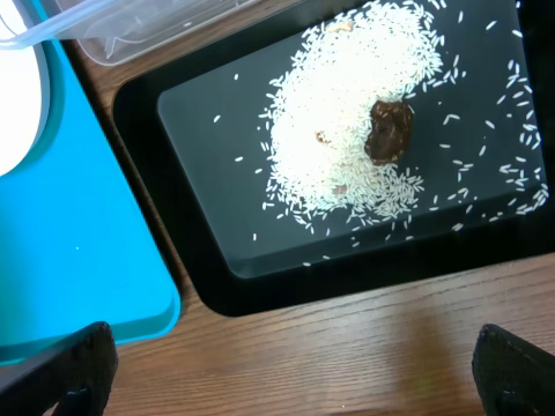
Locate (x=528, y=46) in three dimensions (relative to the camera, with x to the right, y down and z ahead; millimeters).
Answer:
(152, -97, 217)

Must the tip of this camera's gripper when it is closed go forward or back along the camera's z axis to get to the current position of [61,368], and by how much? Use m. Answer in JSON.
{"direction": "back", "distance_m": 0.019}

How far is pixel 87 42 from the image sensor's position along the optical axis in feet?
0.908

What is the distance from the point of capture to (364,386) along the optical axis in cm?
33.6

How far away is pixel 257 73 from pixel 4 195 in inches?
10.58

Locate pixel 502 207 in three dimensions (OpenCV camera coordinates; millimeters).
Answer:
(158, 0, 255)

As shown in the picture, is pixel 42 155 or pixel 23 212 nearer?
pixel 42 155

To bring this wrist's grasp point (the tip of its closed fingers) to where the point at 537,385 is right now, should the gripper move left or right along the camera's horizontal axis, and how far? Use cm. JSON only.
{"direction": "right", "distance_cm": 4.6}

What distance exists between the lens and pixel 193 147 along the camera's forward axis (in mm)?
292

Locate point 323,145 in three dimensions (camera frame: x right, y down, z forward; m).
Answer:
(0.033, -0.045, 0.266)

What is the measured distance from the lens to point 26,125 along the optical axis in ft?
1.010

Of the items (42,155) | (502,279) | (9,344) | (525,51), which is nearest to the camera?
(525,51)

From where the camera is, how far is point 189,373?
38.2 centimetres

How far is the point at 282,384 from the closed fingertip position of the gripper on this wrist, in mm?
296

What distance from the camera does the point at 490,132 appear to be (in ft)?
0.786

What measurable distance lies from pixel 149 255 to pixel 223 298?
80mm

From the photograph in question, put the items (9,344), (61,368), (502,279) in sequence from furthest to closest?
(9,344)
(502,279)
(61,368)

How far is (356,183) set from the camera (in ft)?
0.887

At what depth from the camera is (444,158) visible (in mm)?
252

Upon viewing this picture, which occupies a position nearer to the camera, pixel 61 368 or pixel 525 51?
pixel 61 368

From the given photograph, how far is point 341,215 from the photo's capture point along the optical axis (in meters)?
0.284

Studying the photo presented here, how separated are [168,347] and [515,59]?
1.230 feet

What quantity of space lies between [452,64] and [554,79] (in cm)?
5.9

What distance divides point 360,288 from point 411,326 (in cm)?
6.4

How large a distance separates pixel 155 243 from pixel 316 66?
19.5 centimetres

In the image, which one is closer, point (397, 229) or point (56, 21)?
point (56, 21)

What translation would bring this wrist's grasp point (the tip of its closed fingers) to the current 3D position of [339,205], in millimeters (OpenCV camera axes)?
(43, -37, 186)
